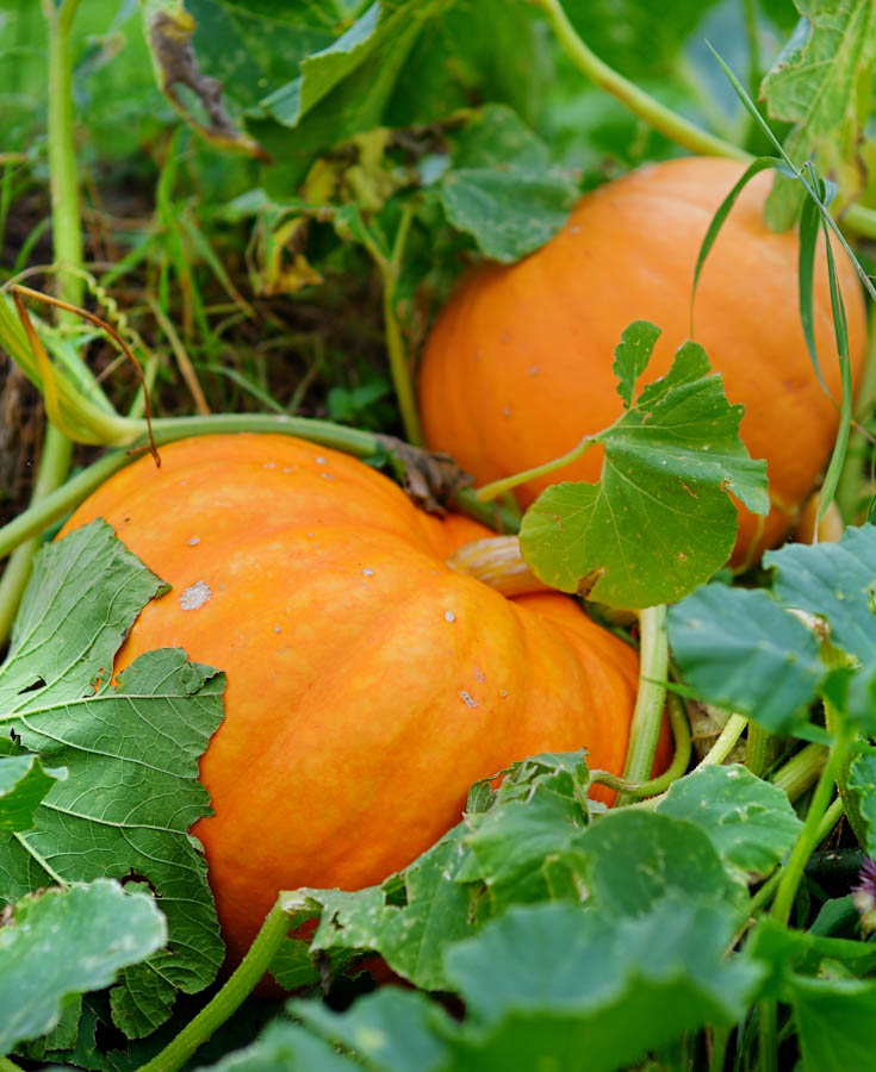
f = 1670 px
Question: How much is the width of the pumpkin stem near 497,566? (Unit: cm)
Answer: Close to 3.1 cm.

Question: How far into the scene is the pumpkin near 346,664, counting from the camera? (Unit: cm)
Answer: Depth: 81.6 cm.

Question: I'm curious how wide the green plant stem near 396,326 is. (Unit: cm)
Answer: 1.1 cm, roughly.

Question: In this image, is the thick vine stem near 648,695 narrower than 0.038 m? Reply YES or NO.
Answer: YES

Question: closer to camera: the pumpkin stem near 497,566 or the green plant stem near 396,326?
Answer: Should be the pumpkin stem.

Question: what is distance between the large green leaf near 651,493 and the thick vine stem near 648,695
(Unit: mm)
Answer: ~114 mm

